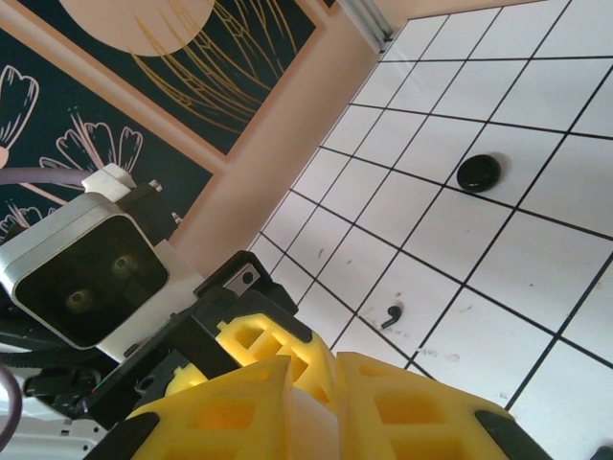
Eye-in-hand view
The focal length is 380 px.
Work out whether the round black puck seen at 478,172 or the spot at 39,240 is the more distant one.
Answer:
the round black puck seen at 478,172
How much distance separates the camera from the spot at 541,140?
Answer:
42.4 centimetres
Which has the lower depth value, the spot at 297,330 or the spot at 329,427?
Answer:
the spot at 329,427
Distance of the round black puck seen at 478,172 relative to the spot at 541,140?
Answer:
7.5 centimetres
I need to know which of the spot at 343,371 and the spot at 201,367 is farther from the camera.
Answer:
the spot at 201,367
